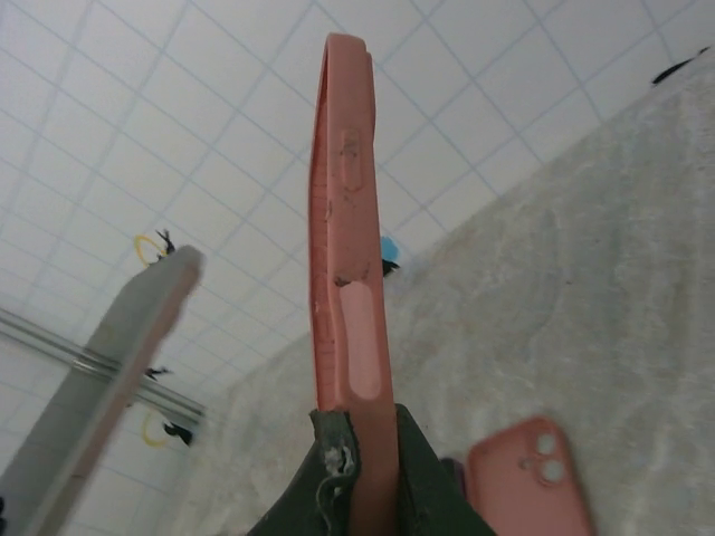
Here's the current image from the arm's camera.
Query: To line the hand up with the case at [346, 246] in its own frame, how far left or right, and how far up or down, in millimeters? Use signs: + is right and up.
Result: [-5, 40]
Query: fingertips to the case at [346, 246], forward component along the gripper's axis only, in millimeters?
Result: 8
